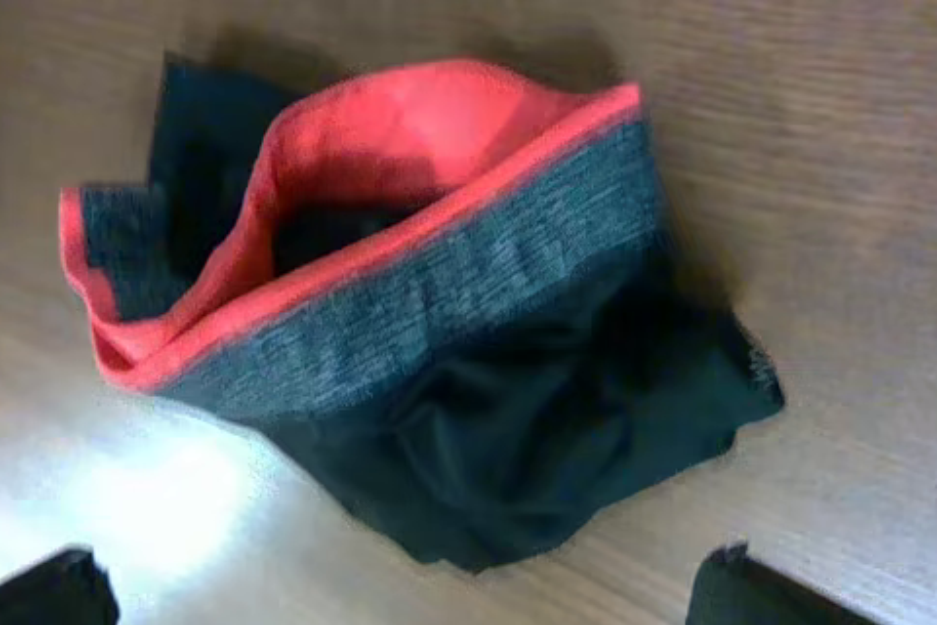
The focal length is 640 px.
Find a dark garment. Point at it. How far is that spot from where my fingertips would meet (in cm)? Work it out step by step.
Where the fingertips would meet: pixel (397, 582), depth ≈ 9.5 cm
Dark garment: pixel (440, 329), depth ≈ 20.6 cm
Ahead = object depth - fingertip depth = 20.6 - 9.5 = 11.1 cm
Right of the fingertips ≈ 1.4 cm
Down from the fingertips ≈ -4.2 cm
Total distance = sqrt(ahead^2 + right^2 + down^2) = sqrt(11.1^2 + 1.4^2 + (-4.2)^2) = 12.0 cm
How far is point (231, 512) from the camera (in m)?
0.360
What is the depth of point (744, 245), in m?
0.219
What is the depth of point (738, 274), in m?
0.221
